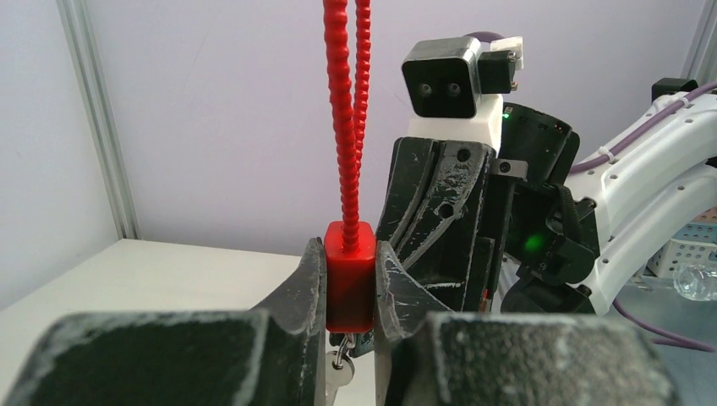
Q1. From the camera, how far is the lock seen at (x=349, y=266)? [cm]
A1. It's 12.0 cm away.

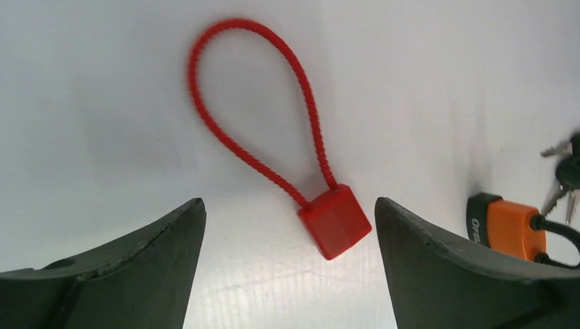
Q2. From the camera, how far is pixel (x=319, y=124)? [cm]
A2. It's 18.4 cm away.

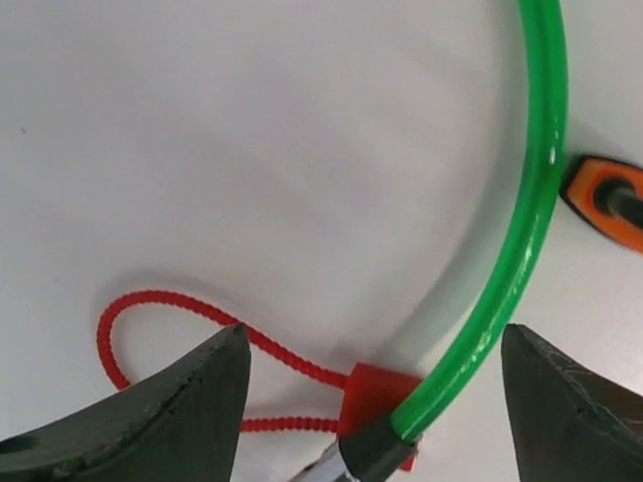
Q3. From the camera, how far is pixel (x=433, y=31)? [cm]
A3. It's 19.5 cm away.

